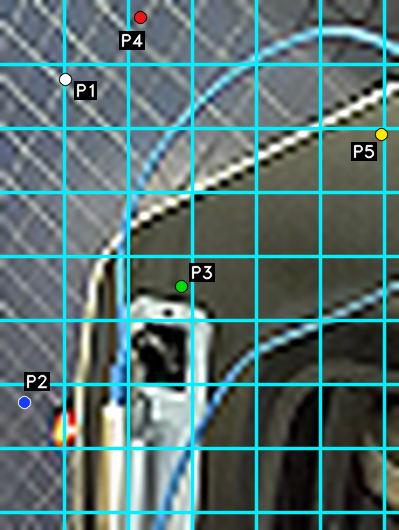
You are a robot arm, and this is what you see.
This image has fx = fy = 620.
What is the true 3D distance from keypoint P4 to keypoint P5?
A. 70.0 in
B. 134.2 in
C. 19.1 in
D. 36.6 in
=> C. 19.1 in
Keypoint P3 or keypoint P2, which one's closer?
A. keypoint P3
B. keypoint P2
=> A. keypoint P3
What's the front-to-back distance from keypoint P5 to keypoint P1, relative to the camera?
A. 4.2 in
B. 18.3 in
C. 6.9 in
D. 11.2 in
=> B. 18.3 in
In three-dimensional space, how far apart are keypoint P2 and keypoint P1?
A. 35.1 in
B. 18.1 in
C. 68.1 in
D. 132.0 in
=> B. 18.1 in
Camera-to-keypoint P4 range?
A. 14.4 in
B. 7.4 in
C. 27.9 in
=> C. 27.9 in
